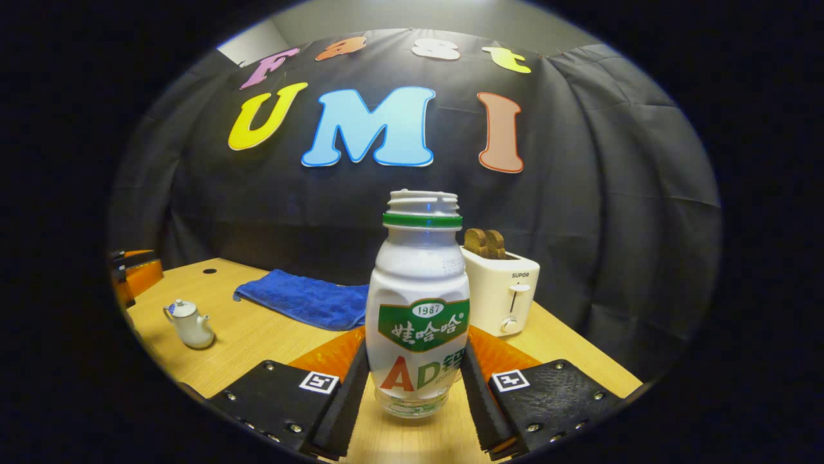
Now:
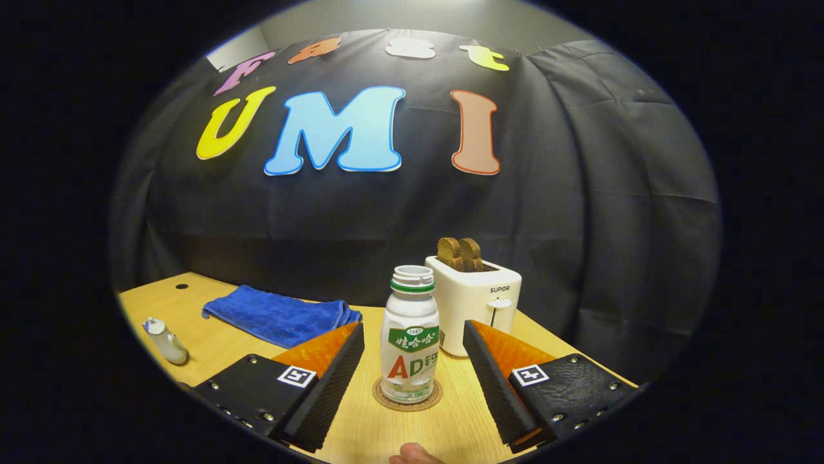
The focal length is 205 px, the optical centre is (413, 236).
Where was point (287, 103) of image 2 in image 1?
[321, 99]
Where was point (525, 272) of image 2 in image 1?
[543, 263]
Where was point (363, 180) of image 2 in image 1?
[397, 174]
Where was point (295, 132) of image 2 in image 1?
[331, 127]
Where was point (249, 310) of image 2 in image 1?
[284, 292]
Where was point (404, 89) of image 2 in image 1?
[434, 90]
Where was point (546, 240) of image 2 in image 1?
[564, 236]
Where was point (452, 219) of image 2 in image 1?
[478, 213]
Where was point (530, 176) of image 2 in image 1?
[551, 175]
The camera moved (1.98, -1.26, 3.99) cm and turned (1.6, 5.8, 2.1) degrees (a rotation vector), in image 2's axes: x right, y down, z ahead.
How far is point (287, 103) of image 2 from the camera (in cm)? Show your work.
In image 1: (321, 99)
Lens distortion: too large to triangulate
Depth ≈ 37.5 cm
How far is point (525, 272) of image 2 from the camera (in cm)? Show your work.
In image 1: (543, 263)
Lens distortion: too large to triangulate
Depth ≈ 50.6 cm
